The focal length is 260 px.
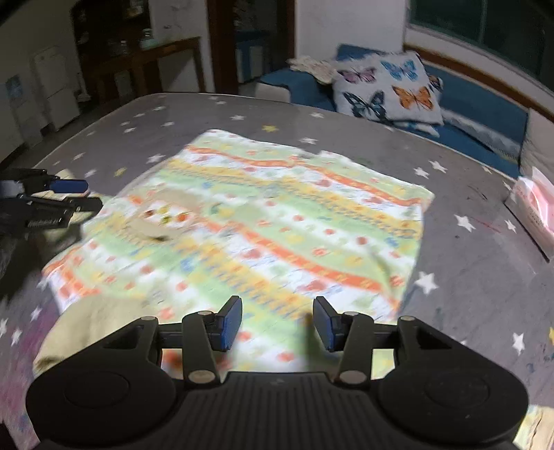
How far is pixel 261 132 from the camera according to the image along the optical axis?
39.3 cm

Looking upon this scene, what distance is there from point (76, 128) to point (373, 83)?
143.81 inches

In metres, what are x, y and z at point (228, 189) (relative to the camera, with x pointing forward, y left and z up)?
(0.293, 0.056, 0.058)

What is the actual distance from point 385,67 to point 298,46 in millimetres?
805

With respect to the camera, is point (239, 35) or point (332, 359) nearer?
point (332, 359)

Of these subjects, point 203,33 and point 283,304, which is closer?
point 283,304

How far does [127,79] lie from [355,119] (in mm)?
4387

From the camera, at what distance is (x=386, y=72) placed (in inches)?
44.25

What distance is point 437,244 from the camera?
23.3 cm

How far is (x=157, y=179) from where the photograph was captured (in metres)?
0.313

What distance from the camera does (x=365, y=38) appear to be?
4.321 ft

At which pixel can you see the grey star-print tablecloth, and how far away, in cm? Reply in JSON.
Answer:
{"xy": [242, 114], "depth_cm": 45.0}

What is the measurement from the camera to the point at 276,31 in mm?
2850

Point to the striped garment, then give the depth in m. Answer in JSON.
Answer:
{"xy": [277, 221], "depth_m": 0.257}

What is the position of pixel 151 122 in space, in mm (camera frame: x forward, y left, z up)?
(466, 269, 251)

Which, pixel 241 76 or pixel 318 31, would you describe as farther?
pixel 241 76

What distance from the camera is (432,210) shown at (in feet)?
0.884

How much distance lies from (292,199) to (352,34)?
5.992 ft

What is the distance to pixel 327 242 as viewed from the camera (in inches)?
9.38
